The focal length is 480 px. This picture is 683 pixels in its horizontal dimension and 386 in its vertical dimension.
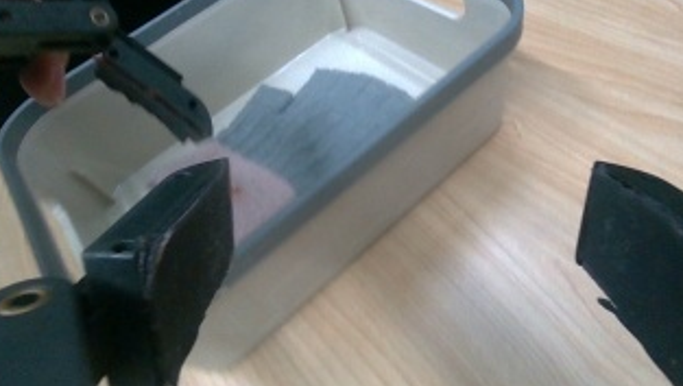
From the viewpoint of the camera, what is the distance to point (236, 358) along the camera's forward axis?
0.253 metres

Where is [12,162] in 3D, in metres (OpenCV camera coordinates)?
(-0.182, -0.017, 0.268)

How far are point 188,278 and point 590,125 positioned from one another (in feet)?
0.931

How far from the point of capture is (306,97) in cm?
32.3

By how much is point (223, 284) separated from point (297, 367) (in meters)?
0.081

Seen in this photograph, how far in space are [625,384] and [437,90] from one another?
0.513ft

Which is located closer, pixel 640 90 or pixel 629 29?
pixel 640 90

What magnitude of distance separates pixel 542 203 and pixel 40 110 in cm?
30.5

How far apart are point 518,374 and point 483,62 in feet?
0.489

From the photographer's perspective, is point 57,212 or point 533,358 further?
point 57,212

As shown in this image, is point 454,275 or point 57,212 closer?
point 454,275

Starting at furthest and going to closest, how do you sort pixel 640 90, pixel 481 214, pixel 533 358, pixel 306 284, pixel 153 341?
pixel 640 90 > pixel 481 214 > pixel 306 284 > pixel 533 358 > pixel 153 341

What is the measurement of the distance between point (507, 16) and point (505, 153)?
8.4cm

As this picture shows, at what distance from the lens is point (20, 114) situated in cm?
28.7

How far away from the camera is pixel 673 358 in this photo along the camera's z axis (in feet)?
0.236

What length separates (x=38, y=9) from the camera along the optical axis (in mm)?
136

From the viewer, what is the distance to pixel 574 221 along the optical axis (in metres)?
0.257

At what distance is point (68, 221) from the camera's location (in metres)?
0.279

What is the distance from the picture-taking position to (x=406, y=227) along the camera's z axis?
0.918 feet

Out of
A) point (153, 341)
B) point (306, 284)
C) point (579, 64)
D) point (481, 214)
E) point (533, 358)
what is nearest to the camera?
point (153, 341)

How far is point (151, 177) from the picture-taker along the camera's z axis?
0.349 meters

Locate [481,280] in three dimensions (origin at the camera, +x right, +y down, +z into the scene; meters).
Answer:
(0.074, 0.046, 0.252)

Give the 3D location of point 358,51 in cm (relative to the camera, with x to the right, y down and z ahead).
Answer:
(1.4, -11.4, 37.4)
